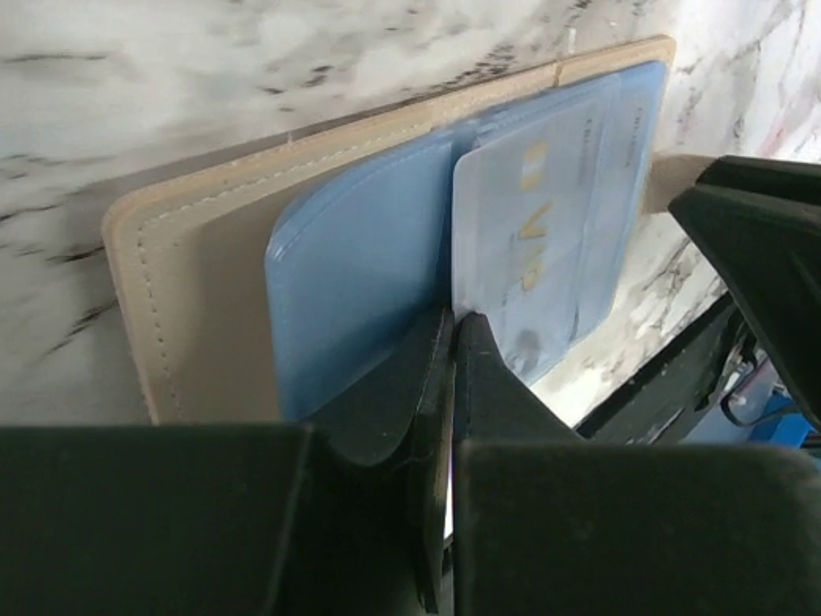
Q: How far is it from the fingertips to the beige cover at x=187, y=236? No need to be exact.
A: 7 cm
